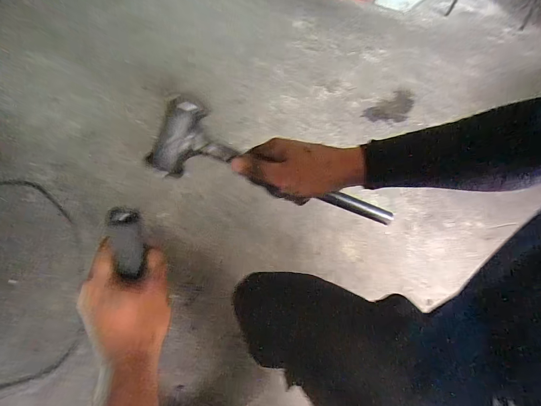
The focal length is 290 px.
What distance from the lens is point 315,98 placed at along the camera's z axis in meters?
1.52

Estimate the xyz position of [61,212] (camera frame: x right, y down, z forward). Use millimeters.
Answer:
(-721, 31, 1008)

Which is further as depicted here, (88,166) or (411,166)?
(88,166)

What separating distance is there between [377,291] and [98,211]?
3.208ft

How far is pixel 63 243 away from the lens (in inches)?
38.07

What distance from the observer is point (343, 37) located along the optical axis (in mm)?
1932

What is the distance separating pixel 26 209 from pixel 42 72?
2.364 ft

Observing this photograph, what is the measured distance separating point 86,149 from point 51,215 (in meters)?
0.49

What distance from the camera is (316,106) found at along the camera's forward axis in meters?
1.49

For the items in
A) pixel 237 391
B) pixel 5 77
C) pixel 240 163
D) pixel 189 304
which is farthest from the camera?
pixel 5 77

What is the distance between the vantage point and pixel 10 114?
1.19m

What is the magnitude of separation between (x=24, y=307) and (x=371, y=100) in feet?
5.44

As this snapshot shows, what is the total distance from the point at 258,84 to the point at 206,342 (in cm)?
127.8

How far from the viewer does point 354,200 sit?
0.42m

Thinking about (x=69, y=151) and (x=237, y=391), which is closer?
(x=237, y=391)

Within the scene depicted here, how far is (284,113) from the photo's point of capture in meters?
1.42

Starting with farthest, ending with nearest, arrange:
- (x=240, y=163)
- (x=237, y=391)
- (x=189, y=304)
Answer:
(x=189, y=304)
(x=237, y=391)
(x=240, y=163)

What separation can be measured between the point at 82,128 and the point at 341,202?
4.639ft

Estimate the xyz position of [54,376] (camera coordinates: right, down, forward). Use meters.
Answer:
(-0.551, 0.442, 0.747)

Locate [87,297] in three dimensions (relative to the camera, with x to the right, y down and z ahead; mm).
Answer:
(-178, 91, 284)

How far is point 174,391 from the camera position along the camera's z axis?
708 mm

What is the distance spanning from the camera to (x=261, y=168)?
34.1 centimetres

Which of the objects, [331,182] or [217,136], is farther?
[217,136]
